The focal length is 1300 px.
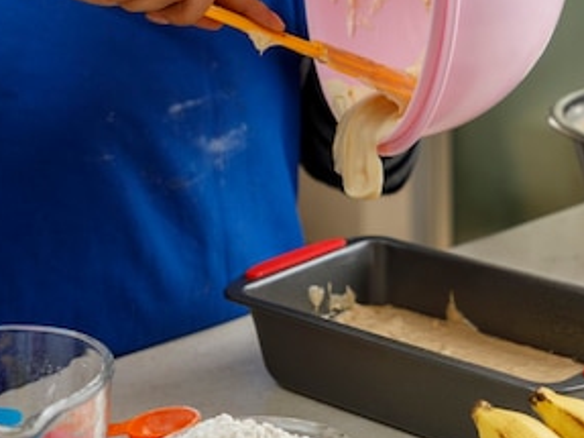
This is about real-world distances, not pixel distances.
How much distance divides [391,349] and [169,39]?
514 millimetres

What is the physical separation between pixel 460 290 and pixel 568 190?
2.22m

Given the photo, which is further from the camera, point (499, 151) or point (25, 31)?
point (499, 151)

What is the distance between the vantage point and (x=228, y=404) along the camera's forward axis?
114 cm

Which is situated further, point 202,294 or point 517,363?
point 202,294

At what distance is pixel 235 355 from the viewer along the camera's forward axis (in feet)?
4.10

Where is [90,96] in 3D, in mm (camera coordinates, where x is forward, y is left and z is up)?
(1353, 208, 126)

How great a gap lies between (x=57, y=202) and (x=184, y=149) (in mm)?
151

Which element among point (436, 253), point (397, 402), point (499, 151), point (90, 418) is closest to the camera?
point (90, 418)

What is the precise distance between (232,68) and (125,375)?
395 millimetres

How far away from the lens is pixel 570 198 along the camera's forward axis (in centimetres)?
339

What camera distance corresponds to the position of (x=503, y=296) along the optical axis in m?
1.21

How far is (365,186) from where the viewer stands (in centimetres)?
115

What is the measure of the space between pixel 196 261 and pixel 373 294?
229 millimetres

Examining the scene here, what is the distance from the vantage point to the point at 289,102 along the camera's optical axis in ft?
5.02

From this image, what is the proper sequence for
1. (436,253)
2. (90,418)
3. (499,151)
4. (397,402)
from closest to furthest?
1. (90,418)
2. (397,402)
3. (436,253)
4. (499,151)

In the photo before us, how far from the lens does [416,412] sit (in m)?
1.05

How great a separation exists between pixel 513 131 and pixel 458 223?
31 cm

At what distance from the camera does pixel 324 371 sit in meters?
1.11

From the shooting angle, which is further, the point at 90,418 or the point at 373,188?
the point at 373,188

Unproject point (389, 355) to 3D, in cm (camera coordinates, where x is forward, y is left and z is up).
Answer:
(104, -8, -11)

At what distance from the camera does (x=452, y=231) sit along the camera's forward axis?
11.7 ft

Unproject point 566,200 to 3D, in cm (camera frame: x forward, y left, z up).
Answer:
(340, -73, 5)
